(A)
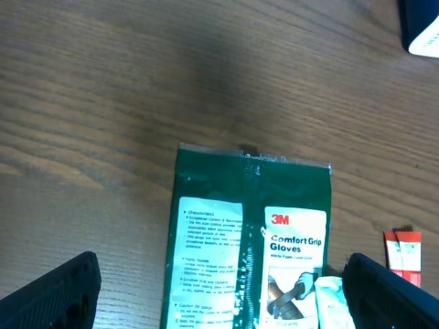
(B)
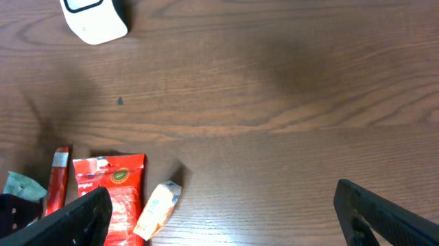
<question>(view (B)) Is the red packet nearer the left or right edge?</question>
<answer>left</answer>
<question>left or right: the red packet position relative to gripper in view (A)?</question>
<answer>right</answer>
